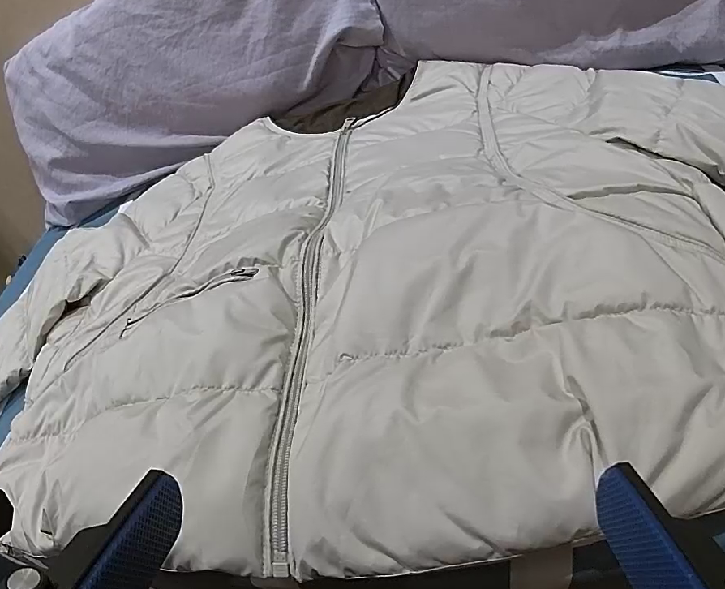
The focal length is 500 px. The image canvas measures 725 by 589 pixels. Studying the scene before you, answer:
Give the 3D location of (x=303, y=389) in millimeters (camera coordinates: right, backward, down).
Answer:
(-30, -251, 48)

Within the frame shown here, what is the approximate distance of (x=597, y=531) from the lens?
158mm

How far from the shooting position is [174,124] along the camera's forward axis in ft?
2.006

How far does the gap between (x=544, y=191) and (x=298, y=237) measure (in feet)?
0.552

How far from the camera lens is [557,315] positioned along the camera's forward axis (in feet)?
0.732

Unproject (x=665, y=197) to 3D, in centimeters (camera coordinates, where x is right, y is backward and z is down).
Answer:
(18.4, -26.3, -6.3)

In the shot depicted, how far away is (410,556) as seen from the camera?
17.6 cm

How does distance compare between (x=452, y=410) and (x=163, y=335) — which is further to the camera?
(x=163, y=335)

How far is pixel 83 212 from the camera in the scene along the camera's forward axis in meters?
0.685

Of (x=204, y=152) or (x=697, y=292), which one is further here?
(x=204, y=152)

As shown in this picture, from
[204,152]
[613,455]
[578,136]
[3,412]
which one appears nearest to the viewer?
[613,455]

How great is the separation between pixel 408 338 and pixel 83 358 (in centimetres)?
25.6

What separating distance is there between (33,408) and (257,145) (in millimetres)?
368

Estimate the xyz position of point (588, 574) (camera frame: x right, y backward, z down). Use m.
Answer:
(0.096, -0.173, 0.119)

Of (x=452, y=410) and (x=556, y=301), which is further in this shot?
(x=556, y=301)

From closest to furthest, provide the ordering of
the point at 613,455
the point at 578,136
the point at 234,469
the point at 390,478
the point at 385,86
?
1. the point at 613,455
2. the point at 390,478
3. the point at 234,469
4. the point at 578,136
5. the point at 385,86

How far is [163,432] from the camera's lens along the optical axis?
244mm

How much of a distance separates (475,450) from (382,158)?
31.8cm

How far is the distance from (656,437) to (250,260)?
0.268 metres

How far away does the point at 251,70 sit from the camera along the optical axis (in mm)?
567

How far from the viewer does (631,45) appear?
438 mm

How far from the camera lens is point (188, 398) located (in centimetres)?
25.8

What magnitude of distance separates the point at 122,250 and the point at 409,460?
0.403 m
